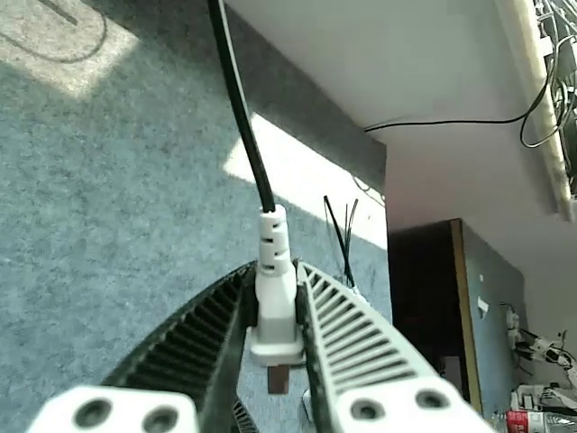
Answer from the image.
> Distance of the point at (319, 96) from the lens? Reply in plain English.
Roughly 560 millimetres from the viewpoint.
> what is distance of the point at (18, 188) to the camera
Reply in plain English.
247 millimetres or so.
> Estimate the distance between the camera and the point at (485, 285). Reply in plain English.
It's roughly 1096 millimetres from the lens.
> How far into the scene is the point at (100, 196), counting from the camera? Reply in plain English.
Approximately 288 millimetres.
> I'd like the distance from the camera to the point at (410, 290). Reply in plain English.
Close to 1362 millimetres.
> how far away is the point at (551, 151) from the point at (83, 365)
Reply in plain English.
They're about 662 millimetres apart.
> Need depth of the point at (551, 151) from the camera. Reply in plain English.
Its depth is about 613 millimetres.
